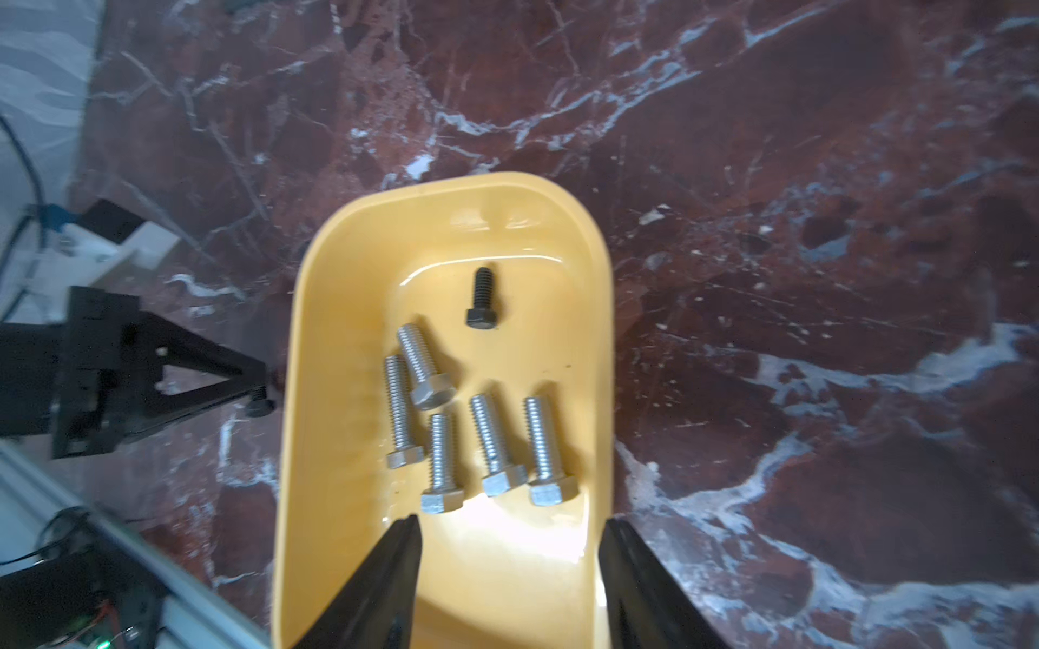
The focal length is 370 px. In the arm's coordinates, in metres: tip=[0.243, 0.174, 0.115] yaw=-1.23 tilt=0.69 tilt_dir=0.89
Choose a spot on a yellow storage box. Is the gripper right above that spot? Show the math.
Yellow storage box: at (337, 449)
Where the gripper would land: (589, 451)
Gap right in the picture ≈ -0.140 m
Gap up in the picture ≈ -0.005 m
Picture right, in the arm's axes = (cos(yaw), sin(yaw)) = (cos(-1.23), sin(-1.23)) = (0.334, -0.942)
Picture up, in the arm's axes = (-sin(yaw), cos(yaw)) = (0.942, 0.334)
Move = gap right × picture right + gap up × picture up = -0.140 × (0.334, -0.942) + (-0.005) × (0.942, 0.334) = (-0.051, 0.130) m
Goal = tip + move = (0.243, 0.174) + (-0.051, 0.130) = (0.192, 0.304) m
Length of the move = √((-0.051)² + 0.130²) = 0.140 m
Lined up (within 0.02 m)? 0.140 ≥ 0.02, so no
